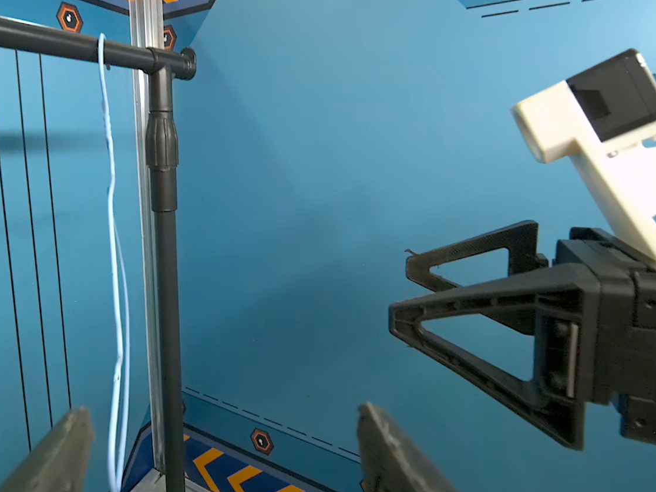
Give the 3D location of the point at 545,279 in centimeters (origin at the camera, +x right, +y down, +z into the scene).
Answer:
(8.8, 1.1, 19.8)

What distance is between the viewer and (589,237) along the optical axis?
0.273 m

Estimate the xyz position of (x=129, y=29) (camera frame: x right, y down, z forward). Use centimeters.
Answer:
(-34.5, -35.9, 60.5)

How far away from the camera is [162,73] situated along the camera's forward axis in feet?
1.100

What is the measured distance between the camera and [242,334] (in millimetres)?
712

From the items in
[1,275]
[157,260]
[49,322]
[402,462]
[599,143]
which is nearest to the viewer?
[402,462]

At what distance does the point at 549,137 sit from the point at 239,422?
27.63 inches

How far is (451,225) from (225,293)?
382 millimetres

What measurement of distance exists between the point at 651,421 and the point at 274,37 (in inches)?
21.96

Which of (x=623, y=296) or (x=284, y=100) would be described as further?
(x=284, y=100)

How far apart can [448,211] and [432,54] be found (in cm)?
18.8

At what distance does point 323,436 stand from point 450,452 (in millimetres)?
186

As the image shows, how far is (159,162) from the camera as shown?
0.347m

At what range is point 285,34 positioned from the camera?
1.867 ft

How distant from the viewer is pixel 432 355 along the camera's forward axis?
21.6 cm

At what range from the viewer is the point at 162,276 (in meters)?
0.379

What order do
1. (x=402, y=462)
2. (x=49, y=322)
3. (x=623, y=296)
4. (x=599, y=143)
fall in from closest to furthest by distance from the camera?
(x=402, y=462) < (x=623, y=296) < (x=599, y=143) < (x=49, y=322)

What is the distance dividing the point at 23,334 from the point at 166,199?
1.131ft

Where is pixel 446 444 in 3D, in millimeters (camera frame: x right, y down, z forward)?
(151, 253, 636)

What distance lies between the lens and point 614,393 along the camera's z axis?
20.6 cm

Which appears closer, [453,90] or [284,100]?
[453,90]

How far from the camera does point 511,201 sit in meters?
0.541

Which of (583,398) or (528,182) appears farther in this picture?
(528,182)
